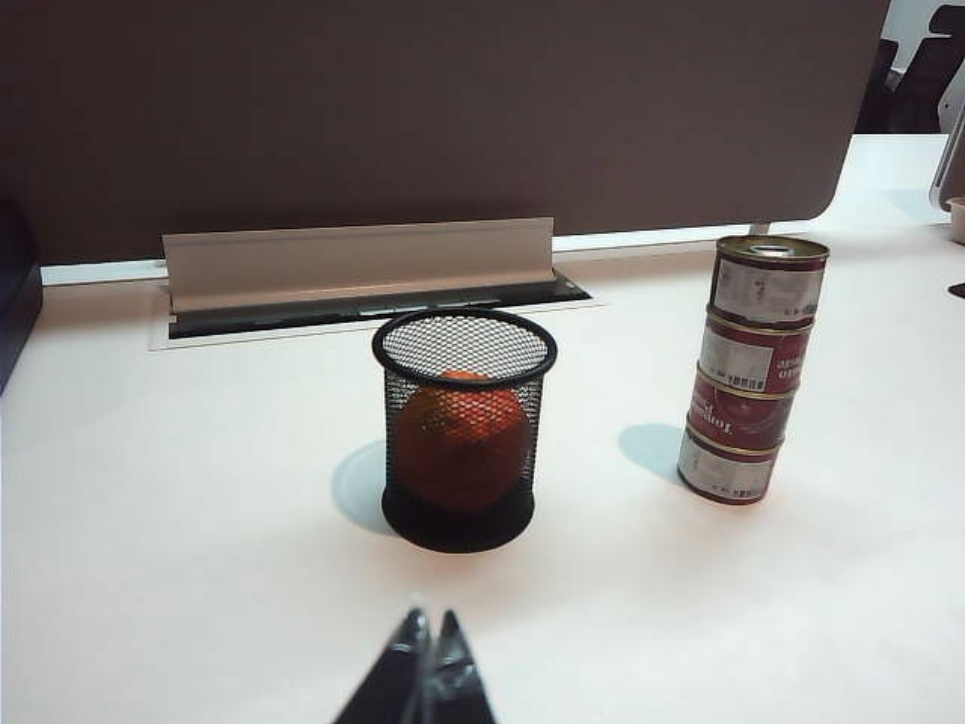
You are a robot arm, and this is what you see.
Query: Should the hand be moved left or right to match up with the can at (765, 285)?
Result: Right
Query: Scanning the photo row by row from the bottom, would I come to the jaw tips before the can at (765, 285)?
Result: Yes
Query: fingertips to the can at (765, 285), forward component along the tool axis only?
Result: Around 24.5 centimeters
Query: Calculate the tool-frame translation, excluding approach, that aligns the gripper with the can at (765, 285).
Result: 13.7 centimeters to the right and 4.8 centimeters down
